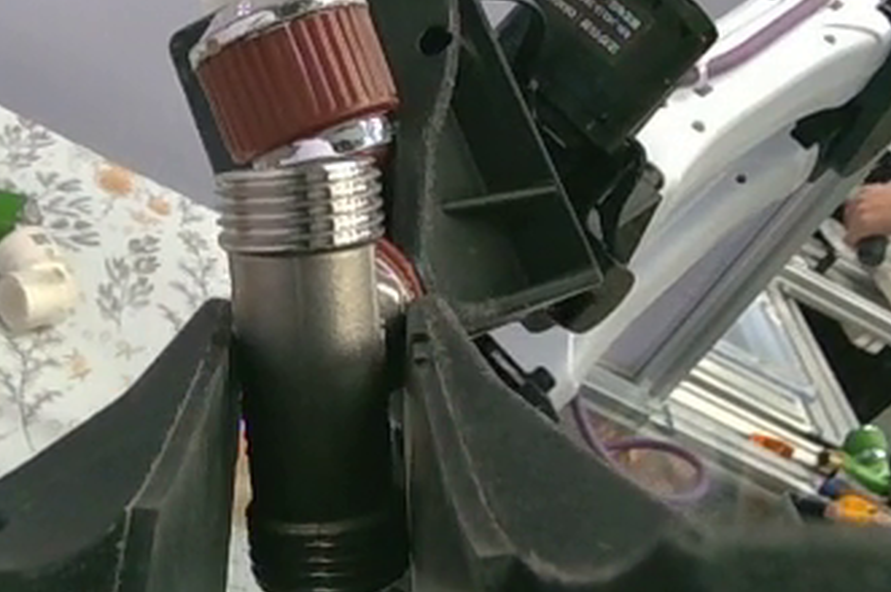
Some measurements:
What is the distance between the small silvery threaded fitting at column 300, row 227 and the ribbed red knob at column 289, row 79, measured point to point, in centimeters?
8.2 centimeters
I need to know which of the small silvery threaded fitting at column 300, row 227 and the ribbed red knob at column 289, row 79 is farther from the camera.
the ribbed red knob
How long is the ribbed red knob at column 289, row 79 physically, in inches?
1.4 inches
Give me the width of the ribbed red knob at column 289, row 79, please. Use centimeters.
2.4 centimeters
